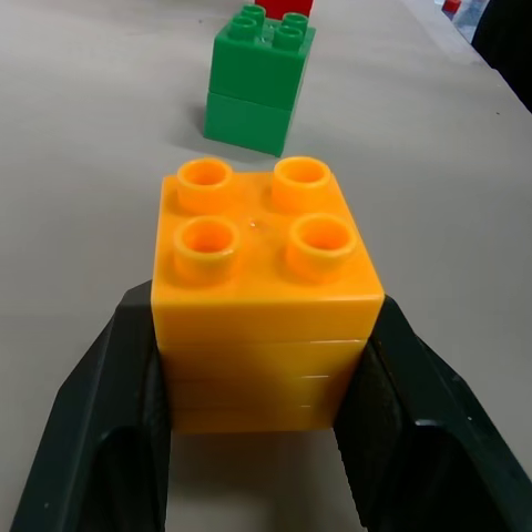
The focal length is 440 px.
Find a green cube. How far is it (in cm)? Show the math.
Position in the image: (239, 122)
Opposite edges: (206, 115), (286, 133)
Size in the image = √((286 - 206)² + (133 - 115)²) = 82 px
True size ≈ 3.3 cm
Depth = focal length · true size / size in the image = 440 · 3.3 / 82 = 17.7 cm
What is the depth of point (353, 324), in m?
0.065
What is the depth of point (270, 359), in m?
0.070
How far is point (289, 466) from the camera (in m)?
0.080
